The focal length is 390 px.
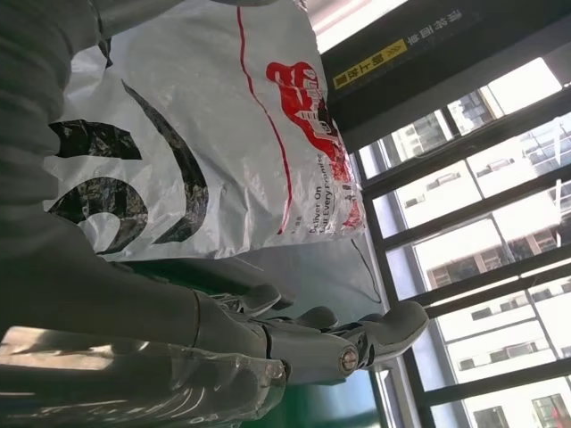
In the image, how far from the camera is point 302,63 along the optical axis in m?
0.413

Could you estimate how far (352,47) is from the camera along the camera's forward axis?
17.25 inches

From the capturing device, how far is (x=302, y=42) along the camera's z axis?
0.422m

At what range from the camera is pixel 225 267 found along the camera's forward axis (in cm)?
31.8

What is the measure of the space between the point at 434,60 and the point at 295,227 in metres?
0.216

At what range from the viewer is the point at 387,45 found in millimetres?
409

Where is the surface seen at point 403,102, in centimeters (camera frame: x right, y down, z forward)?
(11.9, -11.2, 37.7)

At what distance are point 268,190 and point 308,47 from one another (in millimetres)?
201

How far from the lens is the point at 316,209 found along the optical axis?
1.166 ft

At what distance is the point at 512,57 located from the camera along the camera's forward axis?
336mm

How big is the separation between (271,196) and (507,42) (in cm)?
25.5

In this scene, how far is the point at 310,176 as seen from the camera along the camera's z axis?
0.351 m

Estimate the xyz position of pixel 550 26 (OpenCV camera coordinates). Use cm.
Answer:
(23.1, -16.4, 31.4)

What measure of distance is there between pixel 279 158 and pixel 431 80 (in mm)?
172

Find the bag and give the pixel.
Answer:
[203, 134]
